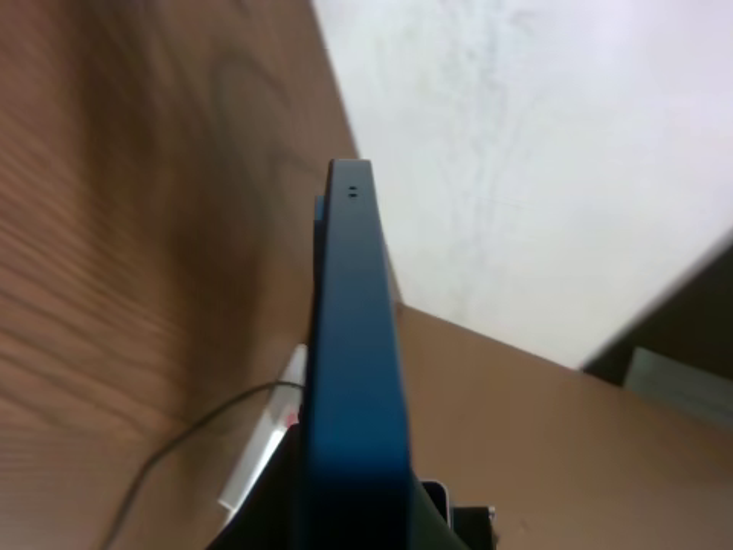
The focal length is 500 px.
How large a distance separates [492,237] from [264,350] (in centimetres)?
30.5

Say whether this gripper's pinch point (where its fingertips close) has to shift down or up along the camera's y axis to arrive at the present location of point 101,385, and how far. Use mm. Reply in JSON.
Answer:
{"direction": "down", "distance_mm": 40}

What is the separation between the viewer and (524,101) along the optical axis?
39.0cm

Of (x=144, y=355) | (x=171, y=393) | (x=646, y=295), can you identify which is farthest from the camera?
(x=646, y=295)

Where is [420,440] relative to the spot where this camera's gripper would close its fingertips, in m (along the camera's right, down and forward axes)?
(0.107, 0.281, 0.854)

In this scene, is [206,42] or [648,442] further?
[648,442]

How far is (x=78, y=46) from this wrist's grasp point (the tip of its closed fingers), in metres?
0.231

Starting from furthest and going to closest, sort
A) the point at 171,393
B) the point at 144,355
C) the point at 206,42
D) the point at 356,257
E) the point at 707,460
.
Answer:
the point at 707,460 → the point at 171,393 → the point at 144,355 → the point at 206,42 → the point at 356,257

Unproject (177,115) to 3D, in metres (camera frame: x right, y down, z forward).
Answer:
(-0.115, -0.097, 0.297)

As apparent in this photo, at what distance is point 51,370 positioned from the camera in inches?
10.87

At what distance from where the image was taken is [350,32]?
399 millimetres

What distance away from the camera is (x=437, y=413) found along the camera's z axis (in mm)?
961

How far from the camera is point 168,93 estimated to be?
0.934ft

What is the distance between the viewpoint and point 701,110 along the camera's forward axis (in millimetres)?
331

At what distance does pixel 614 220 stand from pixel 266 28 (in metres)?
0.354

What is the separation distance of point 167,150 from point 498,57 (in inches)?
9.43

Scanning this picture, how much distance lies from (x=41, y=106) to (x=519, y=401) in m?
0.888

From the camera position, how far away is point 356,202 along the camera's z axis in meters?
0.106

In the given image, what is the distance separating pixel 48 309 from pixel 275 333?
28.8cm

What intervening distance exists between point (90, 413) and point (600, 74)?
409mm

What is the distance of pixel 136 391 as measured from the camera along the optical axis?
35.6 centimetres

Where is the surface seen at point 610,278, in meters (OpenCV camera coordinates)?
(0.279, 0.004, 0.582)

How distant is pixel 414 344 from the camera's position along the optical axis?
102.8cm

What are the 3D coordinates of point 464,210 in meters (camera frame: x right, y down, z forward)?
(0.114, -0.076, 0.587)

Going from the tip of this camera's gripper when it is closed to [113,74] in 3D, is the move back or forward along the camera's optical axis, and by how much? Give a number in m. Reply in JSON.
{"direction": "forward", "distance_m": 0.152}

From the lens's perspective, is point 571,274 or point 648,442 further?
point 648,442

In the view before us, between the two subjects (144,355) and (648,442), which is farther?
(648,442)
